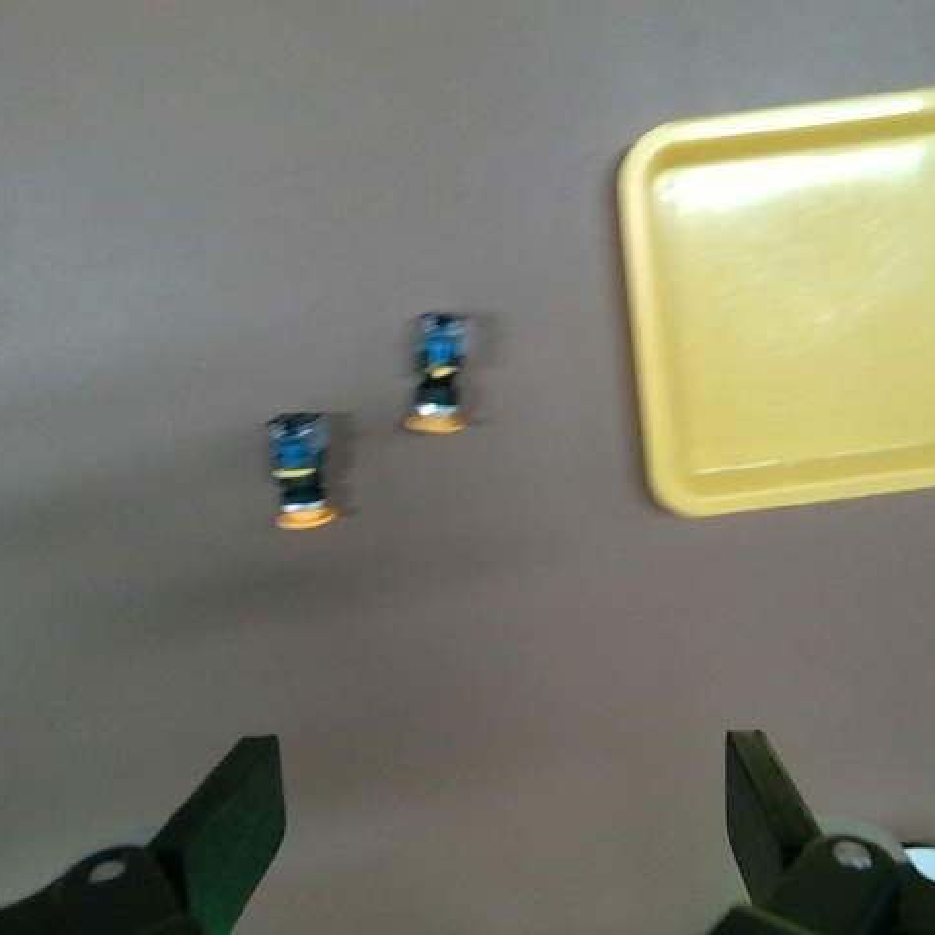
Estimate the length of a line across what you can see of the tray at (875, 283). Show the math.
Physical span ≈ 26.5 cm
Edge pixels: (866, 98), (918, 488)
Apparent span = sqrt((918 - 866)^2 + (488 - 98)^2) = 393 px
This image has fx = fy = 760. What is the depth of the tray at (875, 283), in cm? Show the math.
Distance from the camera = focal length * physical span / apparent span = 760 * 26.5 / 393 = 51.2 cm
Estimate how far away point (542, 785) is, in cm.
62.6
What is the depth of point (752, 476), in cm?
55.2
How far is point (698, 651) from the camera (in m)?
0.597
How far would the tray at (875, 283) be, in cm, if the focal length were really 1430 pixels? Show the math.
Distance from the camera = focal length * physical span / apparent span = 1430 * 26.5 / 393 = 96.4 cm
